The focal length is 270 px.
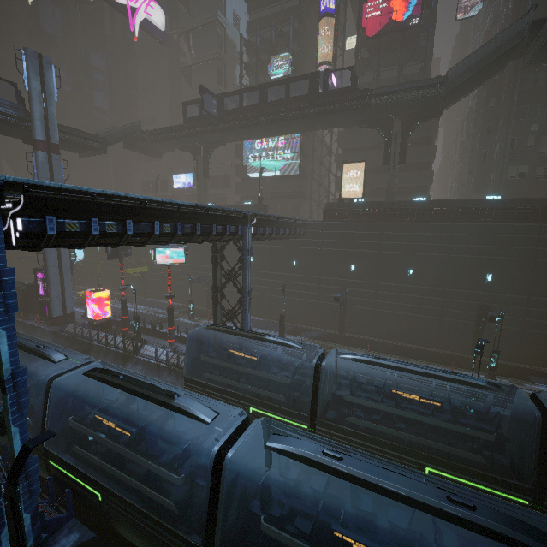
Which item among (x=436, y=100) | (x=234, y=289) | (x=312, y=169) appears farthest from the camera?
(x=312, y=169)

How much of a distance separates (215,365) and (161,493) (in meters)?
9.40

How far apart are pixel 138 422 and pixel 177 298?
30896 millimetres

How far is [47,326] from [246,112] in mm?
32869

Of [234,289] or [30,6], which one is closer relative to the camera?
[234,289]

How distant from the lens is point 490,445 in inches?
488

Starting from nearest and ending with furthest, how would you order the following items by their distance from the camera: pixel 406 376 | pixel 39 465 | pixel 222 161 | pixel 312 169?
1. pixel 39 465
2. pixel 406 376
3. pixel 312 169
4. pixel 222 161

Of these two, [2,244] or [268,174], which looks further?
[268,174]

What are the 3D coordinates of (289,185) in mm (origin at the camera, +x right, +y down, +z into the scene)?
(2480, -13469, 41757)

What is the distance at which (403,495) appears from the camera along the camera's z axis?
6.12 m

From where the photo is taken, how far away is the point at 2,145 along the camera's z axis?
7762cm

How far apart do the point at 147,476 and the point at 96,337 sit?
2062cm

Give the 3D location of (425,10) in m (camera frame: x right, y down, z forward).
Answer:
(18.36, -31.68, 32.96)

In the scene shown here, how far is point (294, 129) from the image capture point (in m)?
33.6

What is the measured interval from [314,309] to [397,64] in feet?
108

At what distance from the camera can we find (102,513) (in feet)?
32.7

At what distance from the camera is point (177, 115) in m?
54.5

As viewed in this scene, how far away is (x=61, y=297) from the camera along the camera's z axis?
97.9ft

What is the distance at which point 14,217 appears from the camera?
8.16 m

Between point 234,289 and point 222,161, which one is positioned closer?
point 234,289

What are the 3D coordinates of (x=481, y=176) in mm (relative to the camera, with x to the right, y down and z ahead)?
(26246, -12222, 34579)

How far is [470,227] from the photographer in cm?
2402

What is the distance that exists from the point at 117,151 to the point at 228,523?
74.3 metres
